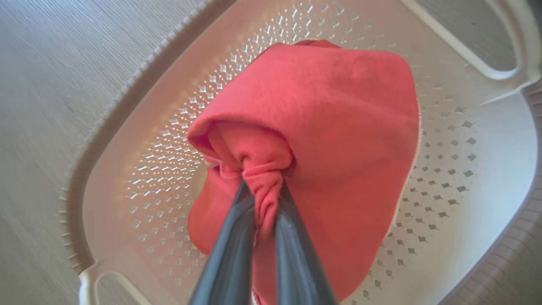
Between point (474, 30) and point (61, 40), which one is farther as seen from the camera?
point (61, 40)

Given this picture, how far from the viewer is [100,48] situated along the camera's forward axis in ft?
1.093

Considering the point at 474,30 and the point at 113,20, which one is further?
the point at 113,20

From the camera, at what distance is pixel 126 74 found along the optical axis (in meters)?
0.324

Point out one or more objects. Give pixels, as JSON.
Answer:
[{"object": "clothing", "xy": [339, 118]}, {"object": "basket", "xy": [461, 139]}]

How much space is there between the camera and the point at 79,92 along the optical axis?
335 mm

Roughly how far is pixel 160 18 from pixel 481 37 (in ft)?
1.584

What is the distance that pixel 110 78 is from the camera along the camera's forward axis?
32.8 cm

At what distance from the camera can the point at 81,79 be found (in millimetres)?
335

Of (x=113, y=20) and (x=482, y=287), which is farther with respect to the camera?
(x=113, y=20)

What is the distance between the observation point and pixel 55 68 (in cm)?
34.4

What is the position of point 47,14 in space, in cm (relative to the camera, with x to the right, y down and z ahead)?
(-41.0, -24.4, 35.3)

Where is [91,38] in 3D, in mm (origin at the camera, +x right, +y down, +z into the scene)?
(-301, -182, 337)

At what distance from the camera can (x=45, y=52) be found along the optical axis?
0.348 metres

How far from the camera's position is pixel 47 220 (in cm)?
33.4

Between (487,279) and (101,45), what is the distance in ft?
2.212

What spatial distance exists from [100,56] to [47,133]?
0.541 ft

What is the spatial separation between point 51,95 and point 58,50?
3.15 inches
